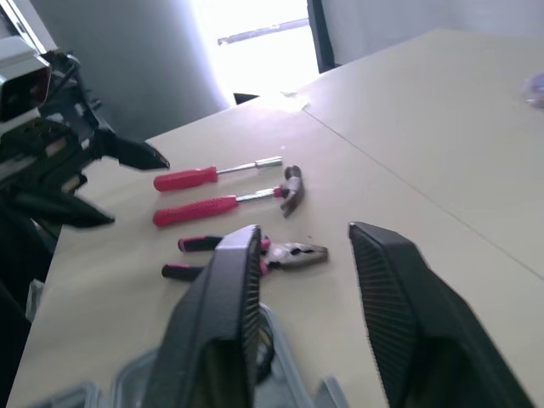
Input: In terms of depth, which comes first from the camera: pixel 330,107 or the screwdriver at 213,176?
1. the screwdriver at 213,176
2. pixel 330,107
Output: 1
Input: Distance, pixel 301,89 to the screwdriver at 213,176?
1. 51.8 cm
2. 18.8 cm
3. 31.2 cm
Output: 3
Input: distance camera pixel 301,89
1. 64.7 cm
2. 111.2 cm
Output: 1
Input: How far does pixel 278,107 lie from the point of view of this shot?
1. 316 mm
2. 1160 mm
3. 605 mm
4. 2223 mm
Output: 3
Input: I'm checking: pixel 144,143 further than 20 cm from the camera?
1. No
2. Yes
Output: 2
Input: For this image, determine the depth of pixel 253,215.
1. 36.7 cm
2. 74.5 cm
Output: 1
